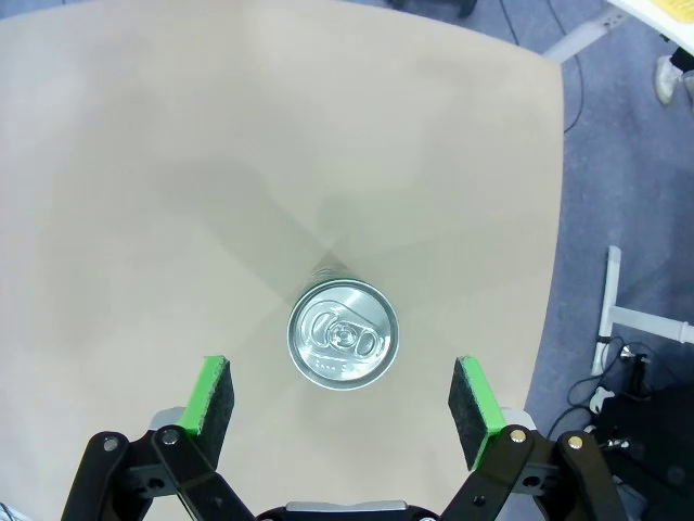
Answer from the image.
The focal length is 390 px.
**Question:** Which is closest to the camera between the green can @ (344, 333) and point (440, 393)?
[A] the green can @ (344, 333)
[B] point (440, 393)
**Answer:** [A] the green can @ (344, 333)

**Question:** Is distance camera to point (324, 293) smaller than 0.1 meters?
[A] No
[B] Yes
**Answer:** [A] No

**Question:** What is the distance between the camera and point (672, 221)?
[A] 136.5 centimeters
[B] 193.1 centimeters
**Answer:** [A] 136.5 centimeters

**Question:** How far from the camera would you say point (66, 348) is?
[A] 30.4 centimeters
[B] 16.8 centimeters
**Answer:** [A] 30.4 centimeters

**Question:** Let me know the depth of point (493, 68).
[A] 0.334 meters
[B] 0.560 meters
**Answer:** [A] 0.334 meters

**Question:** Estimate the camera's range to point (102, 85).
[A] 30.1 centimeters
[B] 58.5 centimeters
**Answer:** [A] 30.1 centimeters

